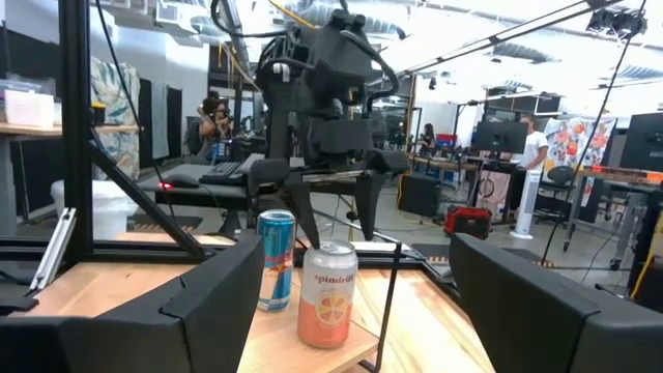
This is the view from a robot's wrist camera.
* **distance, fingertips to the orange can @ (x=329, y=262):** 11.4 in.
